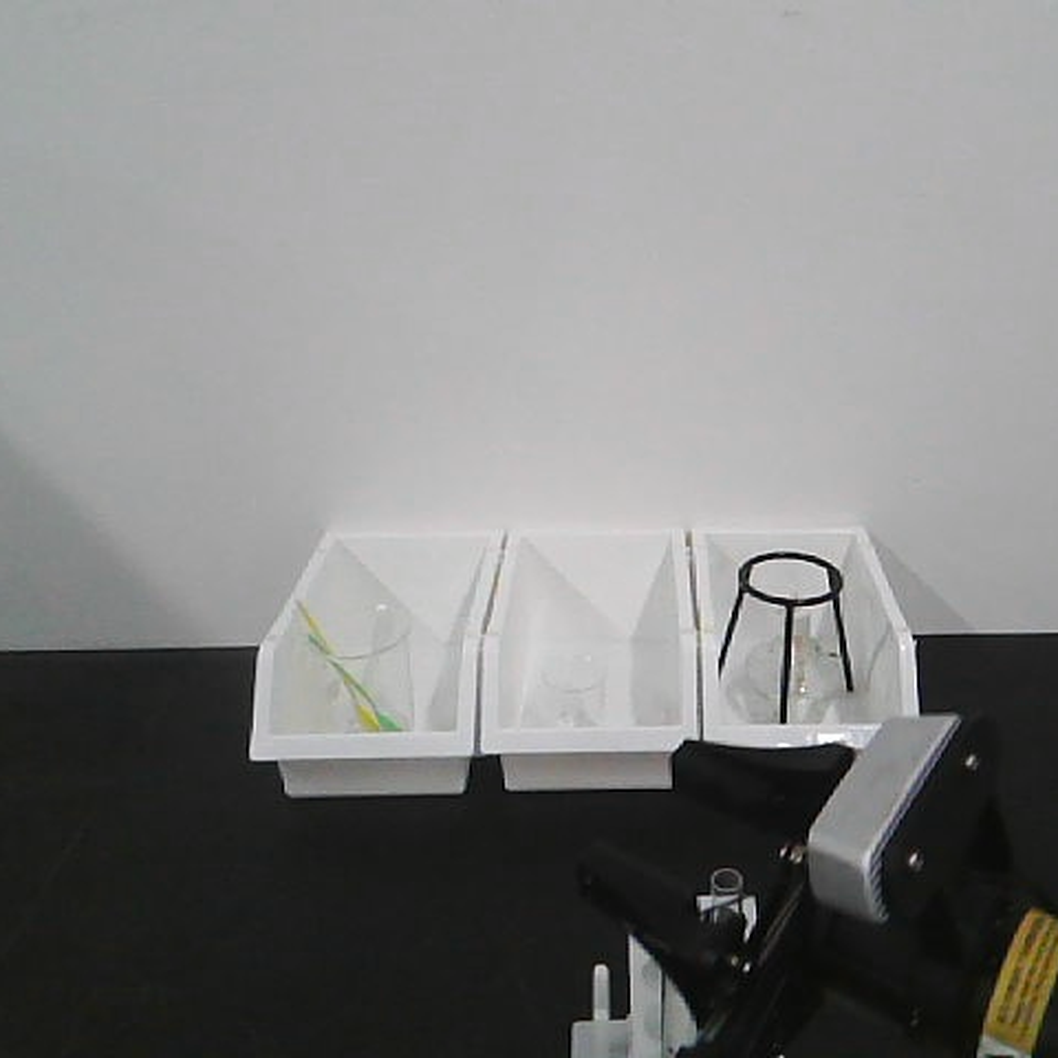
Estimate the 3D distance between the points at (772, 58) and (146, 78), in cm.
45.8
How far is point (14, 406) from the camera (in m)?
0.887
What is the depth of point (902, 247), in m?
0.860
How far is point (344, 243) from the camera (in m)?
0.848
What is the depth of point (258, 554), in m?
0.955
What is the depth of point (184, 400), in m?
0.900
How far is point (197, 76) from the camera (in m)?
0.793
